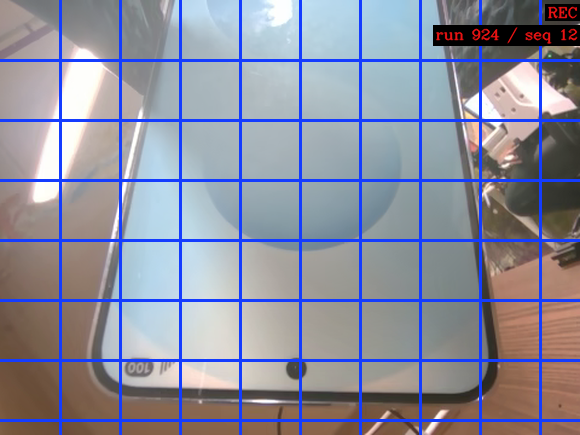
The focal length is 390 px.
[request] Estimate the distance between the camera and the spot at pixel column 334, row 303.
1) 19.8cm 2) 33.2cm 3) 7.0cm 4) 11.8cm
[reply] 3) 7.0cm
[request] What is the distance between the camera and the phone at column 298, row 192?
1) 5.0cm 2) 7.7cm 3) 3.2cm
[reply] 2) 7.7cm
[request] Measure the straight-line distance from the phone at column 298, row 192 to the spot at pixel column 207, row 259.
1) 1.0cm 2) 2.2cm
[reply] 2) 2.2cm
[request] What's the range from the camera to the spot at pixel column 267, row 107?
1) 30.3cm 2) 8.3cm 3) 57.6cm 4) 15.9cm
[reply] 2) 8.3cm
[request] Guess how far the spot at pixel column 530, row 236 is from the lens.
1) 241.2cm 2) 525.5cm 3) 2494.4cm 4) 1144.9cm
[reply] 1) 241.2cm
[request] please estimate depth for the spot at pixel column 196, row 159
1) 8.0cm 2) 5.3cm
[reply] 1) 8.0cm
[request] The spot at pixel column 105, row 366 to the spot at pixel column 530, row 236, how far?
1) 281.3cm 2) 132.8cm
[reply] 1) 281.3cm
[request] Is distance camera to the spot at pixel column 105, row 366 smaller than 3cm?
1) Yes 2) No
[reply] 2) No
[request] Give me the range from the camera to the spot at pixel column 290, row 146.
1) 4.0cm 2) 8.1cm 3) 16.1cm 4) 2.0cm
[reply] 2) 8.1cm
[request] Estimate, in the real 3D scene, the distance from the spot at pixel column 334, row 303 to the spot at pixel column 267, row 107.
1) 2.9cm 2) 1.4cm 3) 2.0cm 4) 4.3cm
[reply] 4) 4.3cm
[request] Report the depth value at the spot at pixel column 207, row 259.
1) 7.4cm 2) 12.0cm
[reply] 1) 7.4cm
